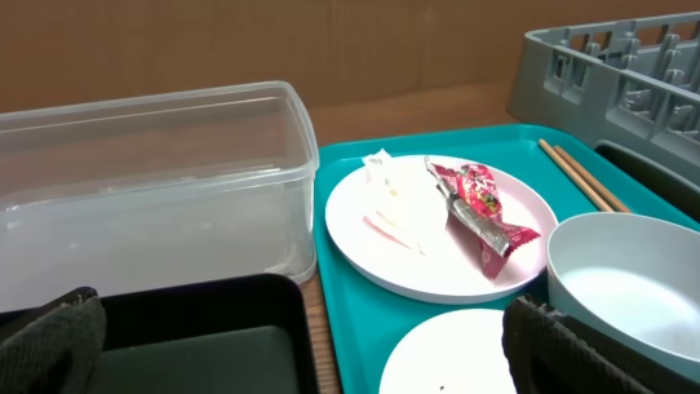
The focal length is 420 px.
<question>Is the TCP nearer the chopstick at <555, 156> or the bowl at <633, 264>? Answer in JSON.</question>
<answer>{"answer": "bowl"}</answer>
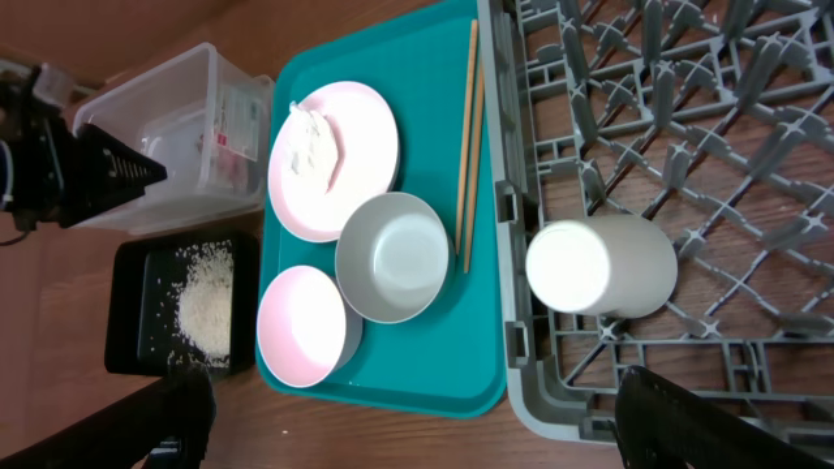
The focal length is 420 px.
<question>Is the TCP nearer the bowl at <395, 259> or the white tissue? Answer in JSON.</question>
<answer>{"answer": "bowl"}</answer>
